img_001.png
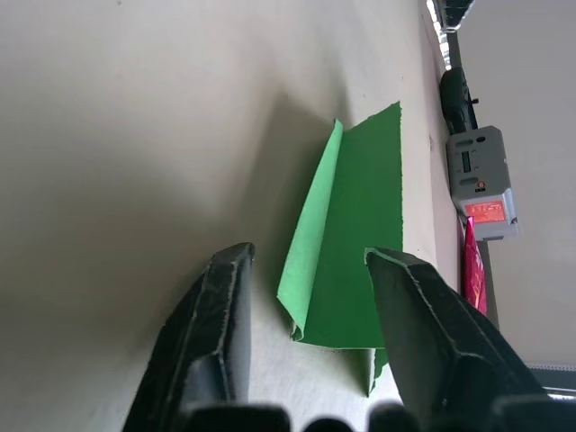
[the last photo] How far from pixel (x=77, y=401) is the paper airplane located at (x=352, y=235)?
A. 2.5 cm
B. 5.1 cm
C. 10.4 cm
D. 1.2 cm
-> C. 10.4 cm
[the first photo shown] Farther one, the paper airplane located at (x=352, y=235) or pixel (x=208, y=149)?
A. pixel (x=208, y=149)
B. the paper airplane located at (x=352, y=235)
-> B. the paper airplane located at (x=352, y=235)
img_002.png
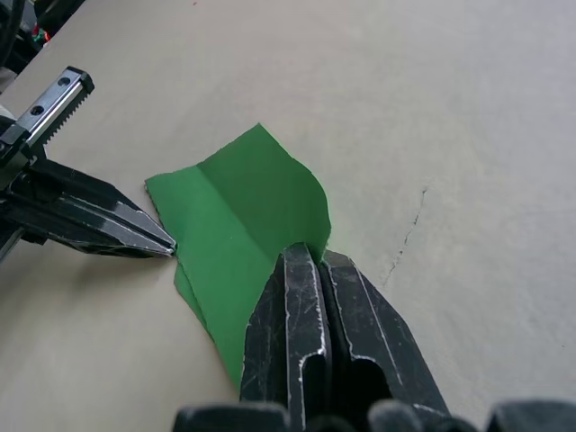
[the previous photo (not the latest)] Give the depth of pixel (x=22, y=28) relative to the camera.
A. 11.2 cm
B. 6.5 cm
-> B. 6.5 cm
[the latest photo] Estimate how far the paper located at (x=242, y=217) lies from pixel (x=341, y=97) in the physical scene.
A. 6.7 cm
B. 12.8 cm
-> A. 6.7 cm
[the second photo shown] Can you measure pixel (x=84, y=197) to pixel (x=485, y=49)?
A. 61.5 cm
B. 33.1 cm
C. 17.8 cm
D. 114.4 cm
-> C. 17.8 cm
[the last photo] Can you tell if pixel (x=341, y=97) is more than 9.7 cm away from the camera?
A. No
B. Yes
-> B. Yes
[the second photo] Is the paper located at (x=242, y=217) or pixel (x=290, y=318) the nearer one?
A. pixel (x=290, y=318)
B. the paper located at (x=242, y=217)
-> A. pixel (x=290, y=318)
